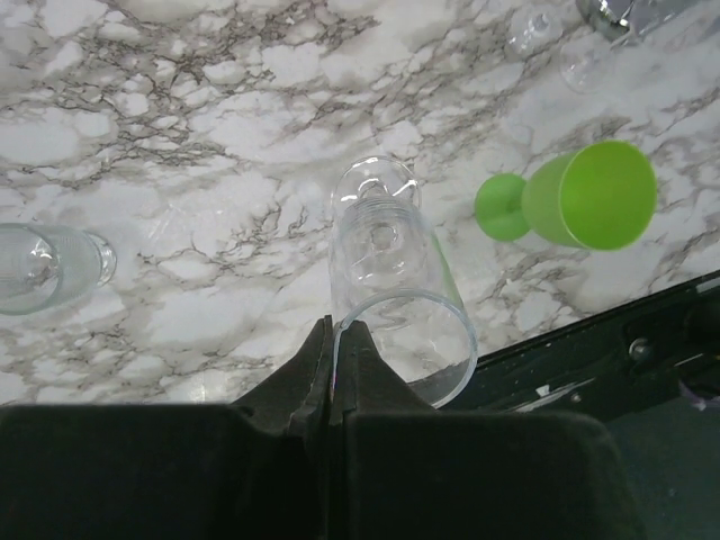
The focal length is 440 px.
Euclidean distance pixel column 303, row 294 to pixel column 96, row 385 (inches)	9.0
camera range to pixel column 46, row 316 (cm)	42.9
